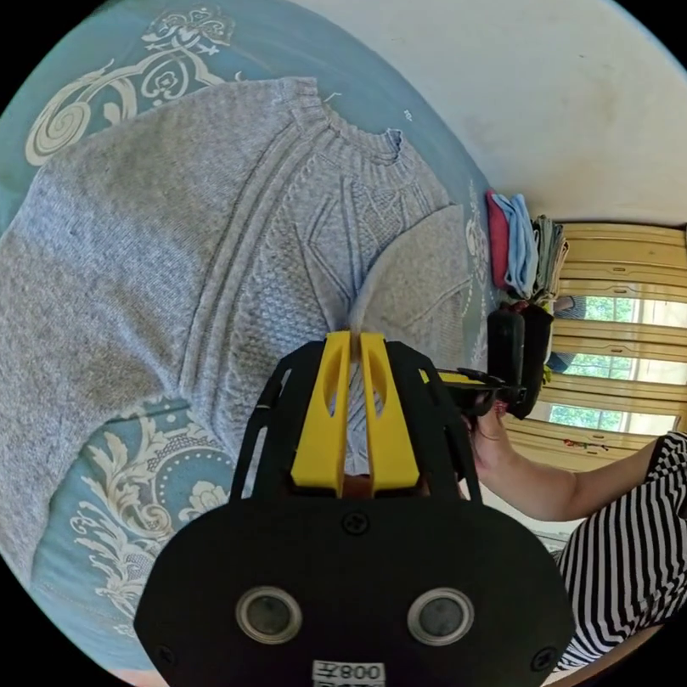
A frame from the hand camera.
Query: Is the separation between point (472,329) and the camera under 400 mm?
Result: nope
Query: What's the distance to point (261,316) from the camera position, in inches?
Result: 7.6 in
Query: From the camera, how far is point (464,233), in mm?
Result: 575 mm
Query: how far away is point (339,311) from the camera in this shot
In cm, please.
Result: 25.9 cm
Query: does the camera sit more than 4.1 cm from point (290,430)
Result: yep
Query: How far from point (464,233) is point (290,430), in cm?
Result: 70.1 cm
